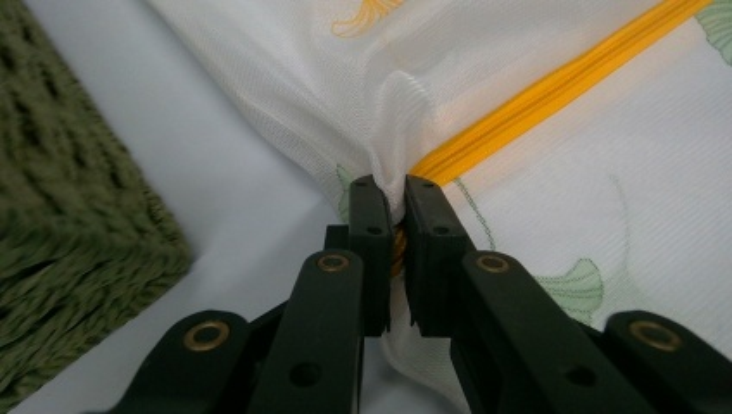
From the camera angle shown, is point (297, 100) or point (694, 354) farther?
point (297, 100)

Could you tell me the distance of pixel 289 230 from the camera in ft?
0.383

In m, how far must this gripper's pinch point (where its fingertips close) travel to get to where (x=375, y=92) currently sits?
0.037

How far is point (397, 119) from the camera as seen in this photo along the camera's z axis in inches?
4.24

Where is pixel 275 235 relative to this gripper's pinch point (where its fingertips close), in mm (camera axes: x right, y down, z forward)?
(-38, 7, 5)

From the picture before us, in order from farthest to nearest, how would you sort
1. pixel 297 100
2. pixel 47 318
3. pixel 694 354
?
1. pixel 297 100
2. pixel 47 318
3. pixel 694 354

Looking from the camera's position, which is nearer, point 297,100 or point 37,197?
point 37,197

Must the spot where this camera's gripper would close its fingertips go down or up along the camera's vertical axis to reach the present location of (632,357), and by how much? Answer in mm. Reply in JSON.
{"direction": "down", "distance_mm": 20}

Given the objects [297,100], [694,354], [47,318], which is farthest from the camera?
[297,100]

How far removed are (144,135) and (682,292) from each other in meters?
0.170

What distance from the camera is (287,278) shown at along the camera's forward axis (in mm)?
113

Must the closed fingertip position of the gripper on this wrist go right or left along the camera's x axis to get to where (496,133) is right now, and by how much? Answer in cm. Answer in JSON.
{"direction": "right", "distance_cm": 3.0}

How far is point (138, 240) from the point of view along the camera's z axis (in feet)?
0.281

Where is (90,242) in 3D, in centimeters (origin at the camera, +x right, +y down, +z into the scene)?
(-5.2, 0.7, 7.0)

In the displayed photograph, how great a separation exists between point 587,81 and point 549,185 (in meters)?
0.039

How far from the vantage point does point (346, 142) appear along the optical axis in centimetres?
10.7

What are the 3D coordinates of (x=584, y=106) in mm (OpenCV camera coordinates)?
(70, -33, 120)

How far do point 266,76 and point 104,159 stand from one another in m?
0.050

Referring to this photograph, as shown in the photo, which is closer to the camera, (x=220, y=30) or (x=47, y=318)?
(x=47, y=318)

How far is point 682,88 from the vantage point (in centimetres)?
12.2

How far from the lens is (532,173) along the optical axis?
113 millimetres

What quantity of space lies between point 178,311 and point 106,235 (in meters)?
0.044

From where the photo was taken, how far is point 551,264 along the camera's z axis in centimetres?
10.5

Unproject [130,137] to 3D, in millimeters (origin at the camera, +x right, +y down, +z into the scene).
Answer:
(-78, -23, 123)

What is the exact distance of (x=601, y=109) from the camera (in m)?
0.120

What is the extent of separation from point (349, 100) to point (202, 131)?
0.170 ft

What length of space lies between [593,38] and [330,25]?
0.088 meters
